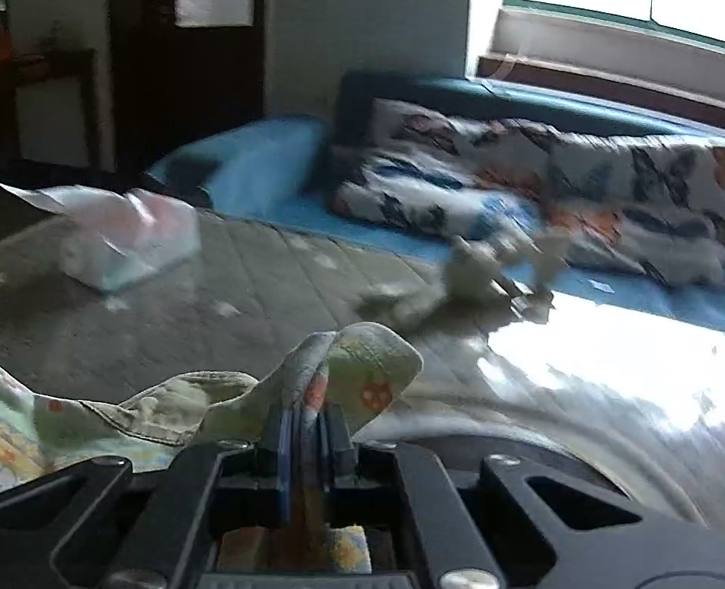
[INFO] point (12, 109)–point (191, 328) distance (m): 2.94
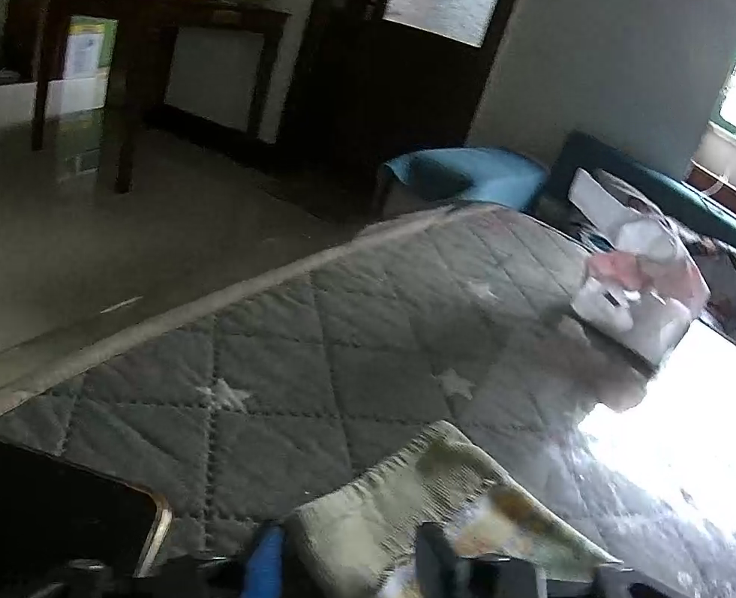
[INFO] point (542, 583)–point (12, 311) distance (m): 1.51
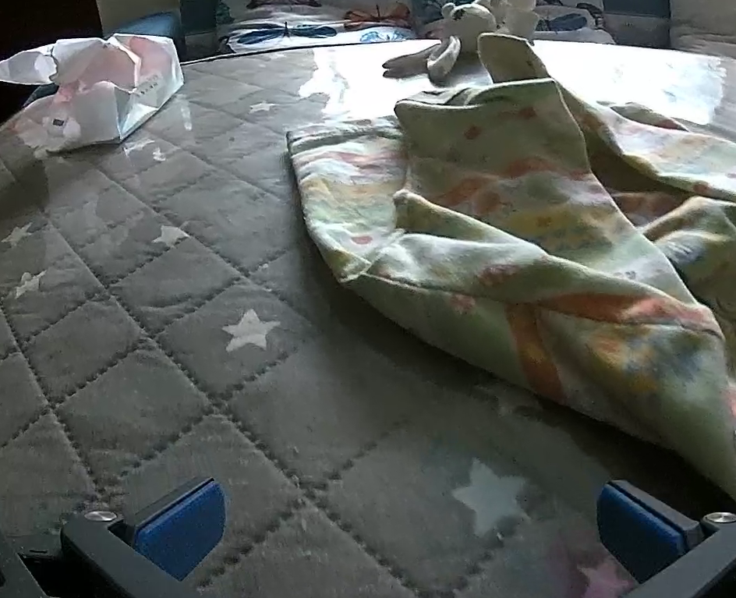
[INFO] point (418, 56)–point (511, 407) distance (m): 0.38
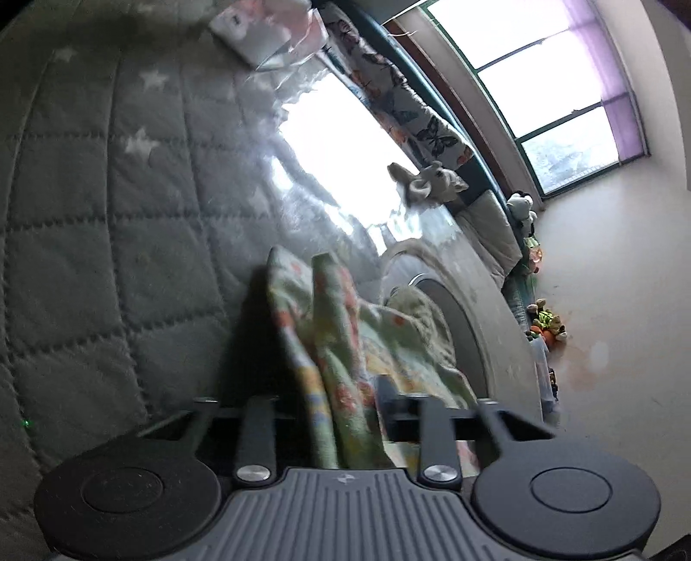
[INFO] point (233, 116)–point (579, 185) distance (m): 3.22
